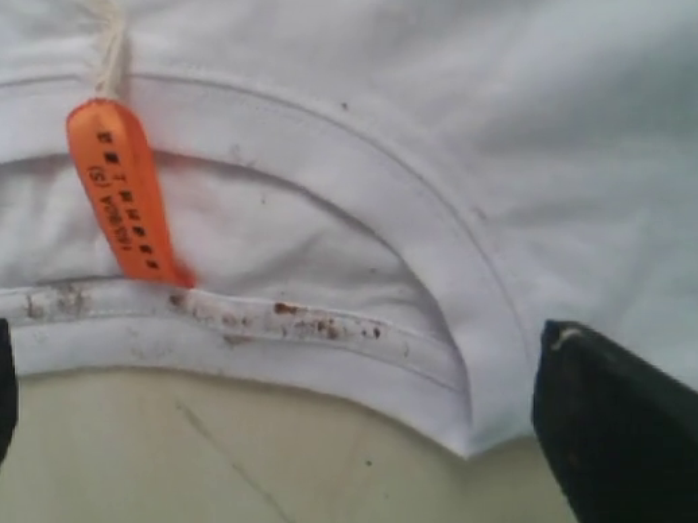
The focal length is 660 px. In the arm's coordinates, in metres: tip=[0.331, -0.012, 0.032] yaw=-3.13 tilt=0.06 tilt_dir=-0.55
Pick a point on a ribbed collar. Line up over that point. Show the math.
Ribbed collar: pixel (290, 344)
Where the gripper would land: (287, 264)
Offset right in the image ≈ 0.001 m
Offset up in the image ≈ -0.022 m
Image right, in the arm's axes = (cos(yaw), sin(yaw)) = (cos(-3.13), sin(-3.13)) = (-1.000, -0.012)
Image up, in the arm's axes = (-sin(yaw), cos(yaw)) = (0.012, -1.000)
Move = offset right × image right + offset up × image up = 0.001 × (-1.000, -0.012) + (-0.022) × (0.012, -1.000) = (-0.001, 0.022) m
Goal = tip + move = (0.331, -0.012) + (-0.001, 0.022) = (0.330, 0.010) m
Length of the move = √((-0.001)² + 0.022²) = 0.022 m
Lined up before moving (within 0.02 m)? 0.022 ≥ 0.02, so no
